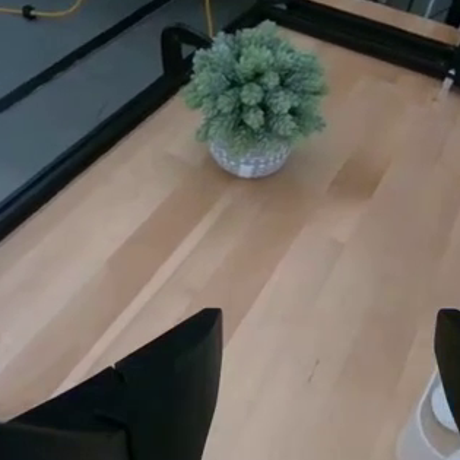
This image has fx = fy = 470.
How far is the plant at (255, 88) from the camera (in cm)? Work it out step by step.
Actual size ≈ 14.1 cm
Edges: (189, 106), (321, 71)
Size in the image = √((321 - 189)² + (106 - 71)²) = 137 px
Distance = focal length × actual size / size in the image = 470 × 14.1 / 137 = 48.4 cm
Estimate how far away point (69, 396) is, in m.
0.065
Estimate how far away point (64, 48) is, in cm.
242.5
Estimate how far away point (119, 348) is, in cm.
40.0
